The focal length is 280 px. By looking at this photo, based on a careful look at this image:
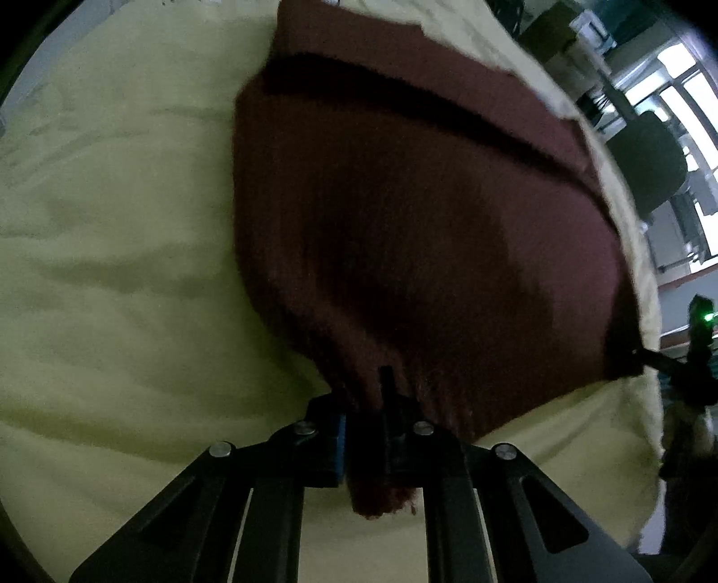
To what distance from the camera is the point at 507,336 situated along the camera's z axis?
6.02 inches

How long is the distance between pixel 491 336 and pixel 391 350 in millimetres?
65

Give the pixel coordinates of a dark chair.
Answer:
(646, 157)

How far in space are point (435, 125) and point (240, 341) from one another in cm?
19.0

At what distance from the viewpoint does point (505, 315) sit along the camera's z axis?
0.155 meters

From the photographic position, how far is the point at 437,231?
14.6 centimetres

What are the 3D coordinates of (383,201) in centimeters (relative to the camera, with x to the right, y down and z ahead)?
(1.2, -5.3, 13.9)

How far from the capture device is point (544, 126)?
0.720 ft

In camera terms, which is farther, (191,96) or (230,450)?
(191,96)

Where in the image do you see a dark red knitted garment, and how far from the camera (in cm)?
(404, 233), 13.9 cm

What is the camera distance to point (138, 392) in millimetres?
104

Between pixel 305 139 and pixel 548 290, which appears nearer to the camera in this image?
pixel 305 139

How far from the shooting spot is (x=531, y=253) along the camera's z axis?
17.4 cm

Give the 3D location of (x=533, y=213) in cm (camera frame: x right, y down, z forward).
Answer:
(14.0, -7.3, 18.5)

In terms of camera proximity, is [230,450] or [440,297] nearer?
[230,450]

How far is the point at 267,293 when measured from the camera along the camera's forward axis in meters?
0.120

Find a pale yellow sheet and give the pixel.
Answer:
[112,224]

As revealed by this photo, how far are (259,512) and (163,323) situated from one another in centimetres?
11.2

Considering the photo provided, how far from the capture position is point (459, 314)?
14.3cm

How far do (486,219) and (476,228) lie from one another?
0.045ft
